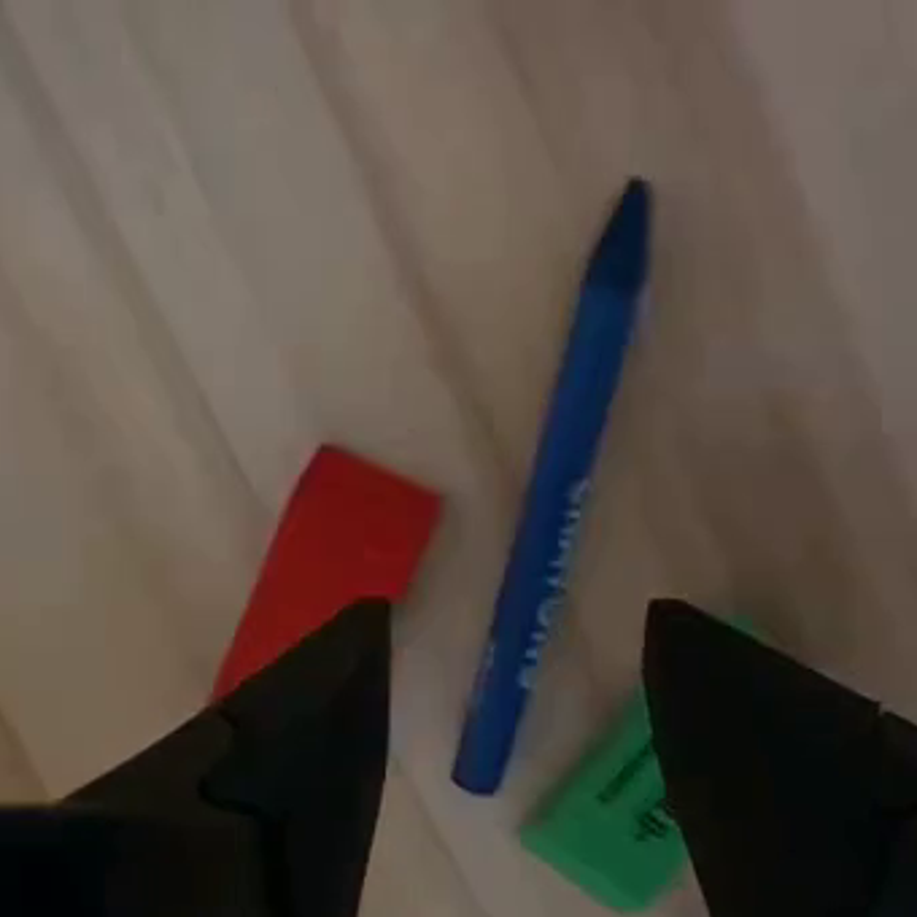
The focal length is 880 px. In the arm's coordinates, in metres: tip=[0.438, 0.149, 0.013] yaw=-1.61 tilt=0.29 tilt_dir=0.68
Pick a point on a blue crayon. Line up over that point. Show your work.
Blue crayon: at (551, 500)
Going straight down, the gripper lands at: (548, 615)
Gap right in the image ≈ 0.000 m
Gap up in the image ≈ 0.017 m
Image right, in the arm's axes = (cos(yaw), sin(yaw)) = (cos(-1.61), sin(-1.61)) = (-0.039, -0.999)
Image up, in the arm's axes = (-sin(yaw), cos(yaw)) = (0.999, -0.039)
Move = gap right * image right + gap up * image up = 0.000 * (-0.039, -0.999) + 0.017 * (0.999, -0.039) = (0.017, -0.001) m
New position = tip + move = (0.438, 0.149) + (0.017, -0.001) = (0.455, 0.148) m
Distance to move = sqrt(0.017^2 + (-0.001)^2) = 0.017 m
Lined up before the move (within 0.02 m)? 0.017 < 0.02, so yes
